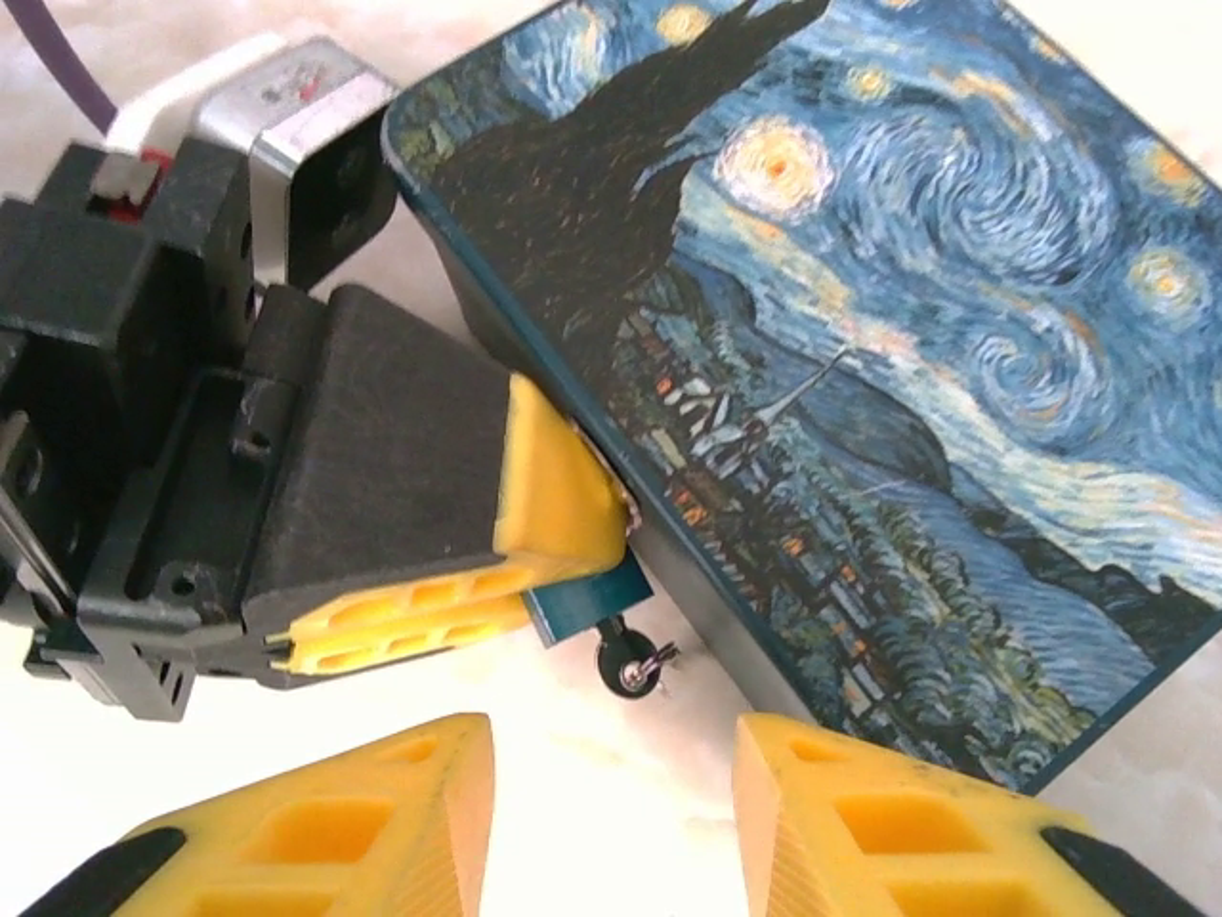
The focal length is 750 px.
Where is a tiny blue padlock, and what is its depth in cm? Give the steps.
Pixel: (569, 612)
Opposite edges: (534, 621), (641, 569)
Span in pixels = sqrt((641 - 534)**2 + (621 - 569)**2) = 119 px
Actual span ~ 2.5 cm
Depth = focal length * actual span / span in pixels = 750 * 2.5 / 119 = 15.8 cm
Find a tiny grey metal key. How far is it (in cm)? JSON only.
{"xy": [627, 663], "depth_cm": 17.9}
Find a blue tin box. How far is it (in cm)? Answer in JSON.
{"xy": [917, 344], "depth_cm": 13.8}
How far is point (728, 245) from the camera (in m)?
0.14
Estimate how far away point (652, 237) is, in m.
0.14
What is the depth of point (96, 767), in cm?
19.0
